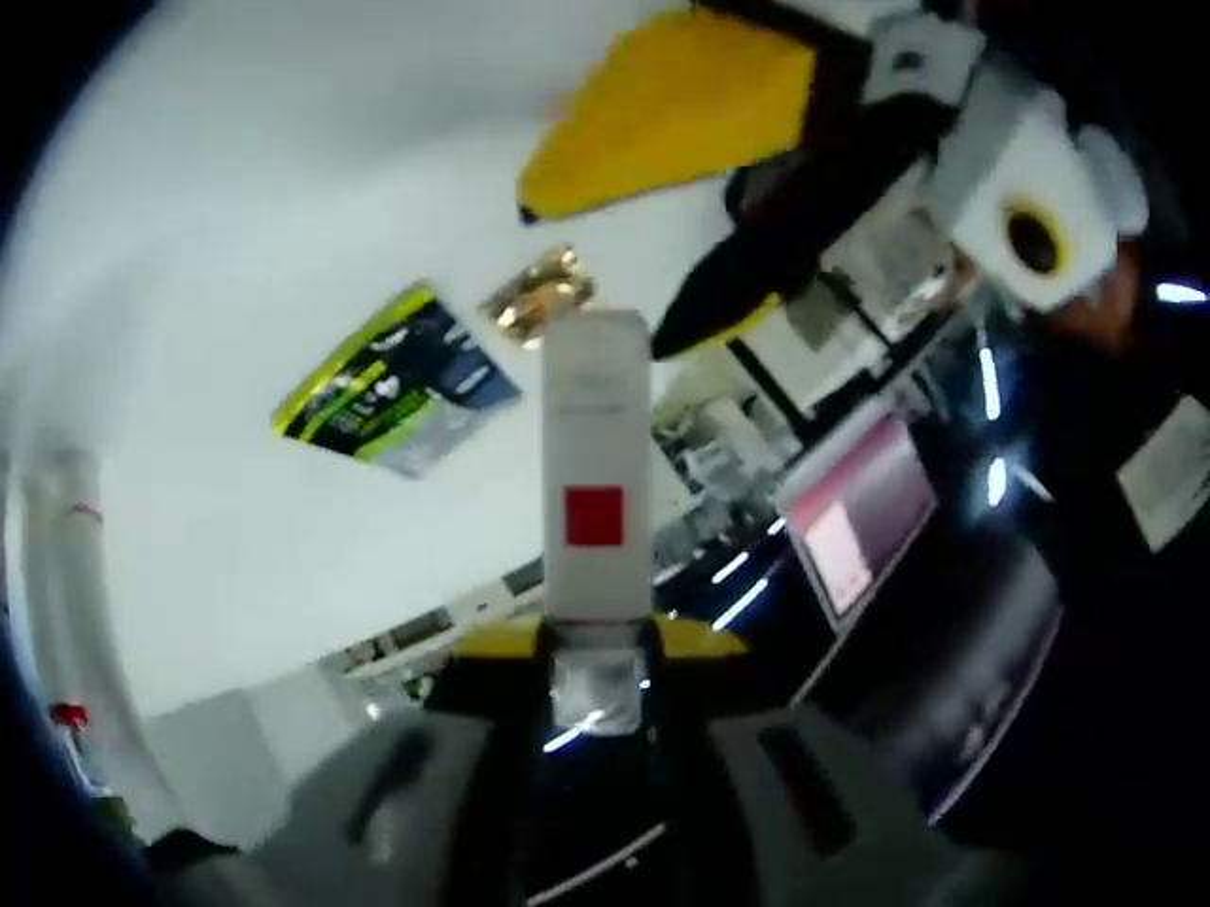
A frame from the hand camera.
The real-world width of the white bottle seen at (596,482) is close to 2.7 cm.
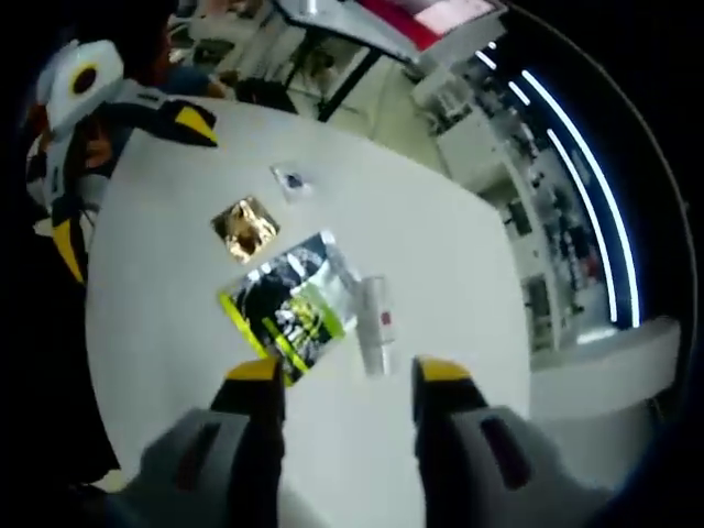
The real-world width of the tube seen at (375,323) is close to 4.2 cm.
